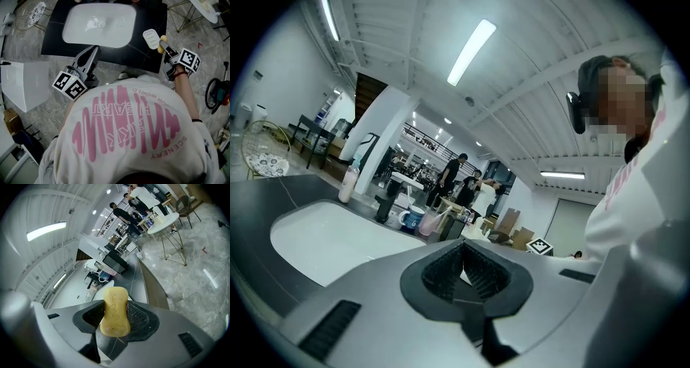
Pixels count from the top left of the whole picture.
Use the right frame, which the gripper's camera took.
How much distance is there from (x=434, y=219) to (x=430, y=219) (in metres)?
0.026

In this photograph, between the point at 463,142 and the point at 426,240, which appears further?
the point at 463,142

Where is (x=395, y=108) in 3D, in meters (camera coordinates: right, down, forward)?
(-1.730, -2.071, 2.273)

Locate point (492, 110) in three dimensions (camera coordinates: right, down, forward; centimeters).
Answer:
(60.2, -141.6, 175.3)

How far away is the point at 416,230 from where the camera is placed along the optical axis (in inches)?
17.57

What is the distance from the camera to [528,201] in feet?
13.579

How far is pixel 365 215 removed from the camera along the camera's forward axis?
320 millimetres

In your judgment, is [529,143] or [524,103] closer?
[524,103]

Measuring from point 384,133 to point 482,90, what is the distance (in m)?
2.134

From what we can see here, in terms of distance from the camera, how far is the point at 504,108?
5.742ft

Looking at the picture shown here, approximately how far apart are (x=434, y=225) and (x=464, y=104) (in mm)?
2636

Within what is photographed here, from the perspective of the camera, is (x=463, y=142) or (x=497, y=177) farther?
(x=497, y=177)

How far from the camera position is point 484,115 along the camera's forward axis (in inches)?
79.42

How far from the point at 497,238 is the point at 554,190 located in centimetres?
320.0

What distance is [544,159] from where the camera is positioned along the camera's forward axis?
2403 mm

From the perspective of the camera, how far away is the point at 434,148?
5121 millimetres

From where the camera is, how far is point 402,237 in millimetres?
345

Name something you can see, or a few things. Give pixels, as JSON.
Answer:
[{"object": "bottle", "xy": [346, 185]}]
